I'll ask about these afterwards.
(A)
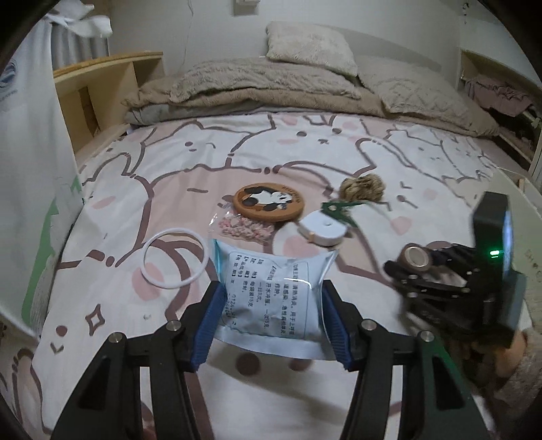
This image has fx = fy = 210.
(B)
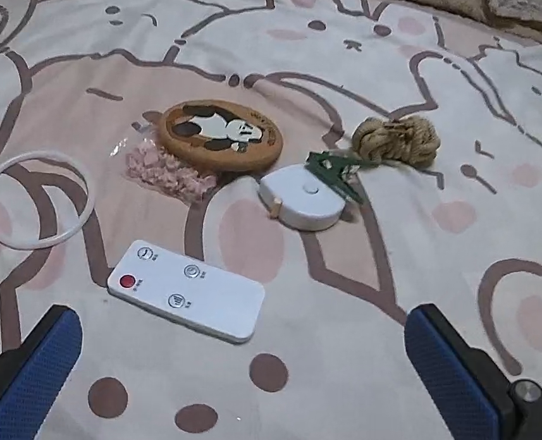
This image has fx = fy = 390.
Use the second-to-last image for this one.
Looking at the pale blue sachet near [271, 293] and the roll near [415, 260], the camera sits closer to the pale blue sachet.
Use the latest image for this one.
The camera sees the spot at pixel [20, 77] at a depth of 297mm.
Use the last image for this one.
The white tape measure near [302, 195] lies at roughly 257mm from the camera.
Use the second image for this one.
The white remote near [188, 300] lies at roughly 201mm from the camera.
